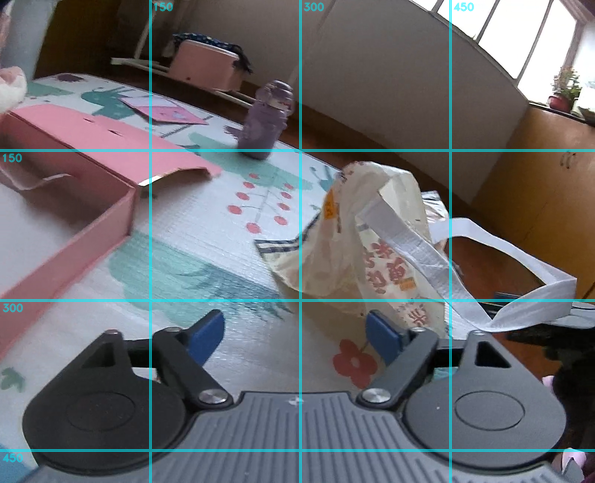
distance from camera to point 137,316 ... 21 centimetres
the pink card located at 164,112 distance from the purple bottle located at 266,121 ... 30 centimetres
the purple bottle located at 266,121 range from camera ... 57 centimetres
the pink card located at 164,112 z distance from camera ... 62 centimetres
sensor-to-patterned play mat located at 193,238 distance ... 32 centimetres
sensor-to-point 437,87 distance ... 122 centimetres
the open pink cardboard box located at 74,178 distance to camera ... 24 centimetres
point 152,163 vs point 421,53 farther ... point 421,53
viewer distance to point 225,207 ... 40 centimetres
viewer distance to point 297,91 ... 134 centimetres
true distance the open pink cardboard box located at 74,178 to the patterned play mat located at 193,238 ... 17 centimetres
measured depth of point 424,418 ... 5 centimetres
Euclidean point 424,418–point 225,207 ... 39 centimetres
